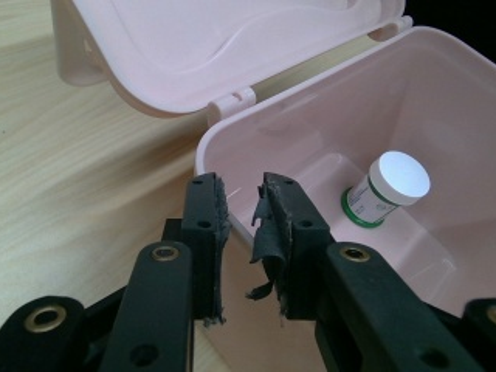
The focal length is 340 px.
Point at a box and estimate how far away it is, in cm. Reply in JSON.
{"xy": [419, 98], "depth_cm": 24.3}
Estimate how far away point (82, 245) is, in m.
0.220
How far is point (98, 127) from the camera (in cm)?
27.4
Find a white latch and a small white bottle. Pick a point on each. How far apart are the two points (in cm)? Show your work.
White latch: pixel (237, 101), depth ≈ 12.2 cm
Small white bottle: pixel (391, 188), depth ≈ 23.1 cm
Offset across the image ≈ 11.9 cm
Depth offset = 23.1 − 12.2 = 10.9 cm
Total distance = √(offset across the image² + depth offset²) = √(11.9² + 10.9²) = 16.1 cm
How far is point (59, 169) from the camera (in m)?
0.246
